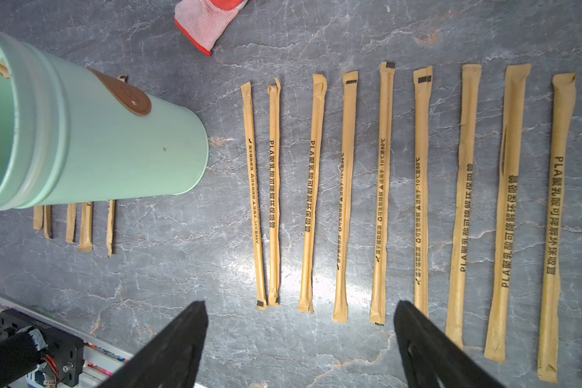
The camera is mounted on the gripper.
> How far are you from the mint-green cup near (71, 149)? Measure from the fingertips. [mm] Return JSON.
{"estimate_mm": 173}
